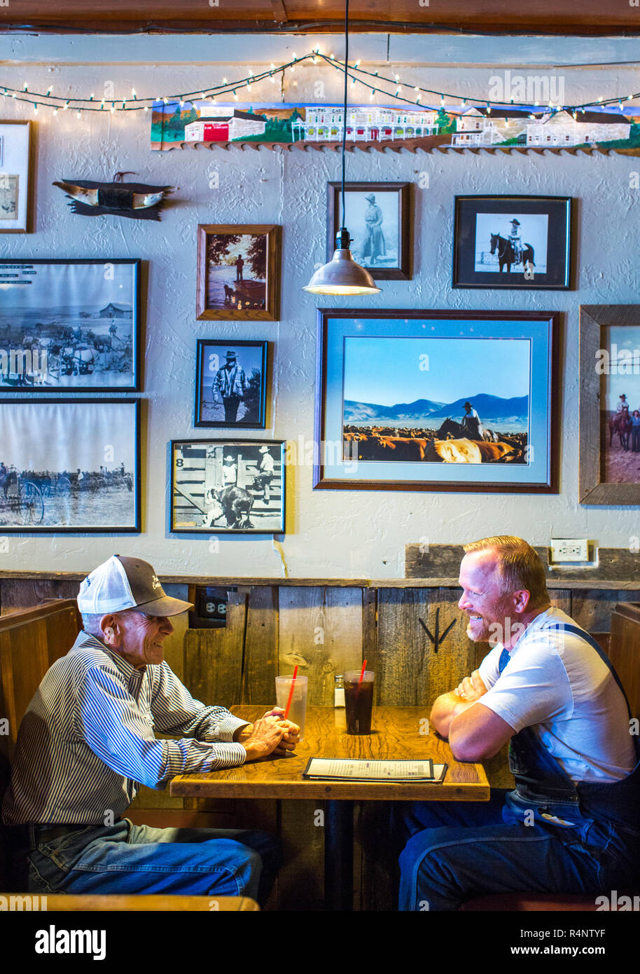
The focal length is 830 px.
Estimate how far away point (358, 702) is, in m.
2.646
